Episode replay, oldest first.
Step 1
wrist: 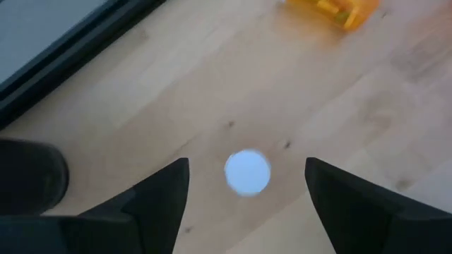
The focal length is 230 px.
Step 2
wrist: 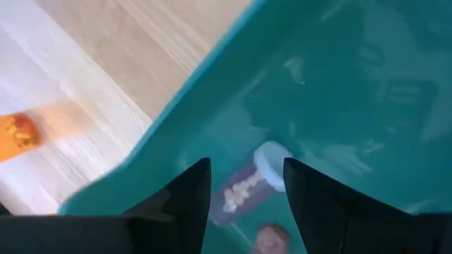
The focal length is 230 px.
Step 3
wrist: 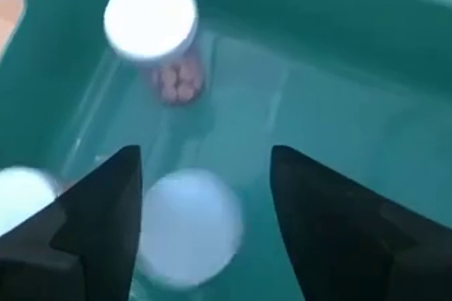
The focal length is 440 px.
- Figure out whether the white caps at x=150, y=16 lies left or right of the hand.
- left
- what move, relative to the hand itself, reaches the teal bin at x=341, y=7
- 5 centimeters right / 3 centimeters up / 5 centimeters forward
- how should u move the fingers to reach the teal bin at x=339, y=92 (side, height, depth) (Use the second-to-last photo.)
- 5 centimeters right / 3 centimeters up / 2 centimeters forward
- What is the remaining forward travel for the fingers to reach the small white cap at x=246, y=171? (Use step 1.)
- about 2 centimeters
